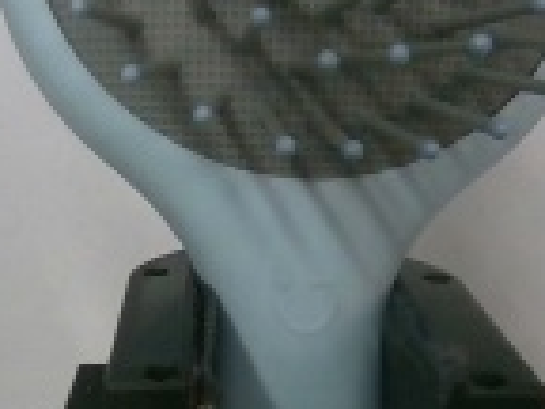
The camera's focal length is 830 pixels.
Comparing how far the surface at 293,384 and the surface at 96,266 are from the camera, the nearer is the surface at 293,384.
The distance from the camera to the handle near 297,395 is eighty millimetres.
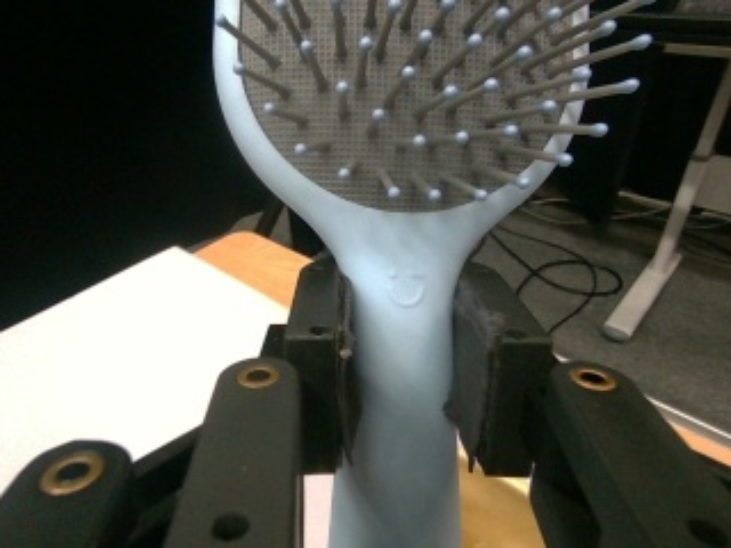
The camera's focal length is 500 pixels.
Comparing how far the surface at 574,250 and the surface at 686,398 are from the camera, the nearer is the surface at 686,398.
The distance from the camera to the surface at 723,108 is one thousand two hundred sixty-nine millimetres.
